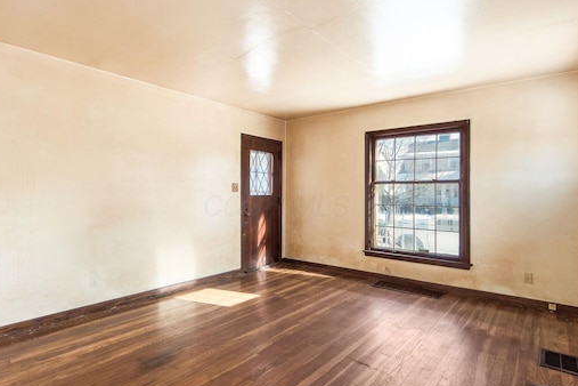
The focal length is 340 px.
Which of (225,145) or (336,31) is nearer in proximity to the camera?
(336,31)

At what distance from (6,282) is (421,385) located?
359cm

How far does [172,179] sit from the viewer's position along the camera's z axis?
4431 mm

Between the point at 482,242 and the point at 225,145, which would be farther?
the point at 225,145

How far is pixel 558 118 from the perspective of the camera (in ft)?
12.9

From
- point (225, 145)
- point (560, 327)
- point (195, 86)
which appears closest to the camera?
point (560, 327)

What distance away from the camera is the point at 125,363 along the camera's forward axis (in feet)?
8.17

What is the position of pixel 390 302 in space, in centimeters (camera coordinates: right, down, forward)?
(123, 133, 412)

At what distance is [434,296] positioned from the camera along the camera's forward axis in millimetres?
4373

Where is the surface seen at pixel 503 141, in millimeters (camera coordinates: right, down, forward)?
(2599, -624, 4239)

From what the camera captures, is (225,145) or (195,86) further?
(225,145)

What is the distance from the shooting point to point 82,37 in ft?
9.42

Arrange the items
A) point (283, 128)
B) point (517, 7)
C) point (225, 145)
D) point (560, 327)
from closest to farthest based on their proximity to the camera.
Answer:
point (517, 7)
point (560, 327)
point (225, 145)
point (283, 128)

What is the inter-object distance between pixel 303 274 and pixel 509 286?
2757mm

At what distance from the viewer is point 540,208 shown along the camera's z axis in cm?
400

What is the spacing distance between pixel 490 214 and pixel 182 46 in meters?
4.03

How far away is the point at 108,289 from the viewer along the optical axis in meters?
3.71

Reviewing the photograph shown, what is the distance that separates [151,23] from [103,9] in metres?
0.34

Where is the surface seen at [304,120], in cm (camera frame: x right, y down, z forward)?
(28, -129, 611)

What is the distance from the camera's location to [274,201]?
20.2ft

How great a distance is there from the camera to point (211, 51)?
323cm

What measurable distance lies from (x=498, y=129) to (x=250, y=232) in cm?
378

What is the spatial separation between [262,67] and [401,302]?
10.4 feet
